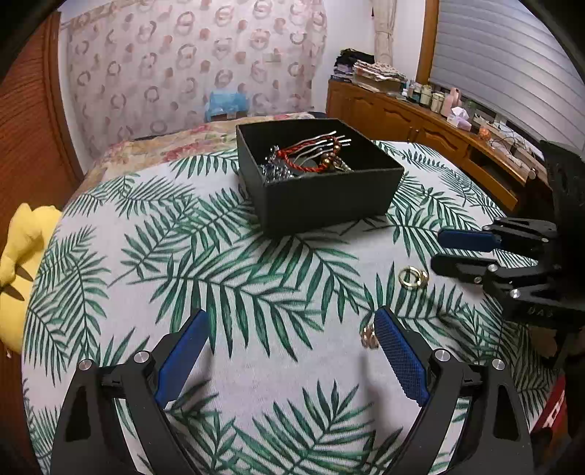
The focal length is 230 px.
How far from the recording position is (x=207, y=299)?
0.15 m

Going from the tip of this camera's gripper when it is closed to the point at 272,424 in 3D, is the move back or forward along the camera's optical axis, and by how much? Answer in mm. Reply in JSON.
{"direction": "back", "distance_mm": 32}

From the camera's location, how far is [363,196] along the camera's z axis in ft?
0.60

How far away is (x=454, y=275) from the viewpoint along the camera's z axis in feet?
0.43

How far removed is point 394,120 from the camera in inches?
49.53

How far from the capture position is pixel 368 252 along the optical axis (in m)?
0.18

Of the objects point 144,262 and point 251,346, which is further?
point 144,262

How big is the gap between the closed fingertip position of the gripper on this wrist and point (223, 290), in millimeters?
53

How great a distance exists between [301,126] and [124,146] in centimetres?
129.5

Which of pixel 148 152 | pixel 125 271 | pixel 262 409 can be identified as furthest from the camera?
pixel 148 152

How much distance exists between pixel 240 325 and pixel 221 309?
18 mm

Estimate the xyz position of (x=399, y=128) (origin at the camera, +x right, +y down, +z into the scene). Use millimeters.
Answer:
(730, -820, 1241)

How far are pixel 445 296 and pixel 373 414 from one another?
0.12 metres

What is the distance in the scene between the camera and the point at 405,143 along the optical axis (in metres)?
0.37

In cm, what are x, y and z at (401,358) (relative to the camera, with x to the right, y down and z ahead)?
(4.6, 4.6, 7.8)

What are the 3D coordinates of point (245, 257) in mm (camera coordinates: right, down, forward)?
(-37, 6, 172)

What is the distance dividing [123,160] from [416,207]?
127.0 centimetres

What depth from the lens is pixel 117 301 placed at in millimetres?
134

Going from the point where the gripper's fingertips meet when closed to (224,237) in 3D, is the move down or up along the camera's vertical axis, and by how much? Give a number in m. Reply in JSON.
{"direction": "up", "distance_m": 0.044}

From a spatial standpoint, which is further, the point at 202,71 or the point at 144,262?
the point at 202,71

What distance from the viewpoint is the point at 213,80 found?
1.42 m

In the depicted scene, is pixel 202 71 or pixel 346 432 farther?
pixel 202 71

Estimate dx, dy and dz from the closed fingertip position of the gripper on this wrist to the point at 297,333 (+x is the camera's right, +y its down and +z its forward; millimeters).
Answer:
(3, 19, 6)

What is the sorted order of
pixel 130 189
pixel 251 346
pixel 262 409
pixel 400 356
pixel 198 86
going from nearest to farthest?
pixel 400 356 → pixel 262 409 → pixel 251 346 → pixel 130 189 → pixel 198 86

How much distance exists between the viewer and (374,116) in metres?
1.42

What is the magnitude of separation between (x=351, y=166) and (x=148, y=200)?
23.8cm

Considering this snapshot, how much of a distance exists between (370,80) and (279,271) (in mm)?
1851
